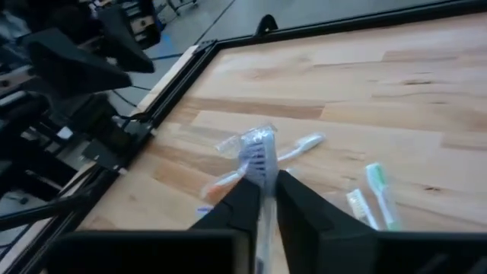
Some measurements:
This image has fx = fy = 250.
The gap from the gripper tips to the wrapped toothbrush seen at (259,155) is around 0.7in.
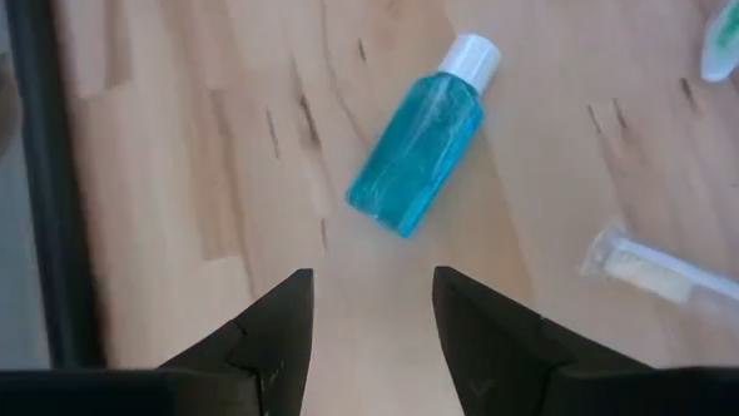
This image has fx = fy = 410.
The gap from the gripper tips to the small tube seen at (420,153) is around 3.1in.
